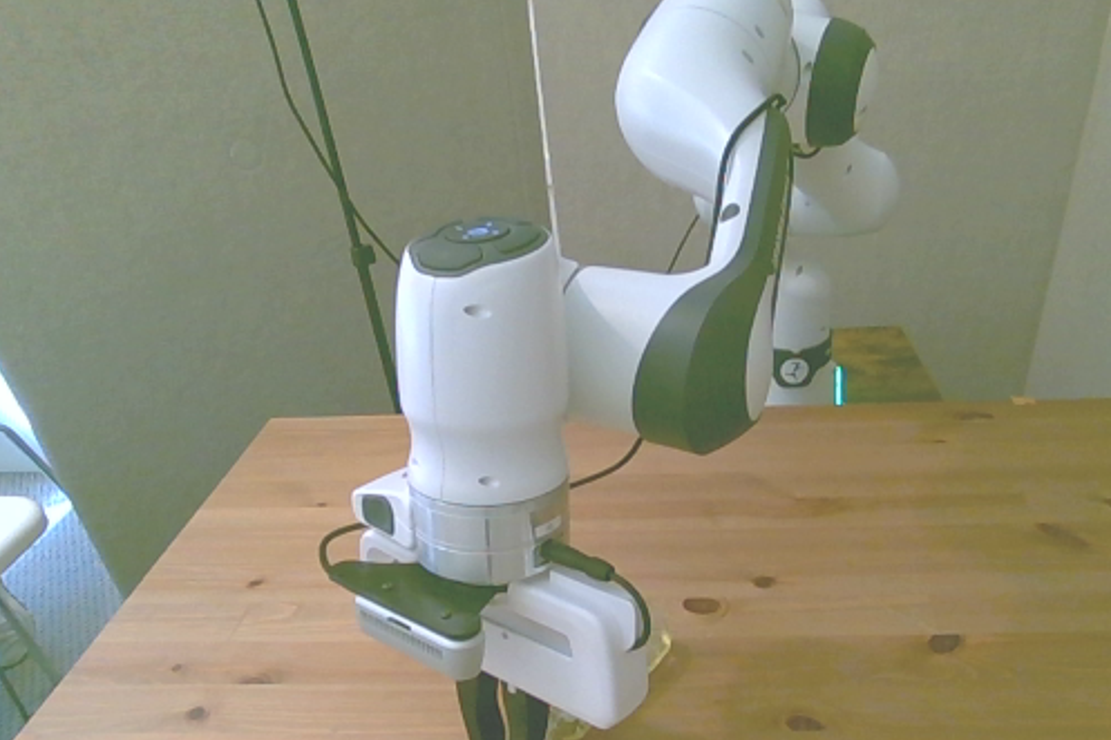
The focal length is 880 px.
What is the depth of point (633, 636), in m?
0.458
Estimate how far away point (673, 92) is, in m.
0.572
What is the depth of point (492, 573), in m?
0.462
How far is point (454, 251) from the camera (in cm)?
41.0
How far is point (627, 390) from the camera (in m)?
0.476
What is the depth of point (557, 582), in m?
0.470
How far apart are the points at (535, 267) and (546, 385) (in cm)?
5.8
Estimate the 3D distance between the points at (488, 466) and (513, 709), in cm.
17.0
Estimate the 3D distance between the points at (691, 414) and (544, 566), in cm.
11.5
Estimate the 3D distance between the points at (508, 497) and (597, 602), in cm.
7.2
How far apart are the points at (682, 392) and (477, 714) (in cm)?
25.1
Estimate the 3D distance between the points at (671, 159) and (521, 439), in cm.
26.9
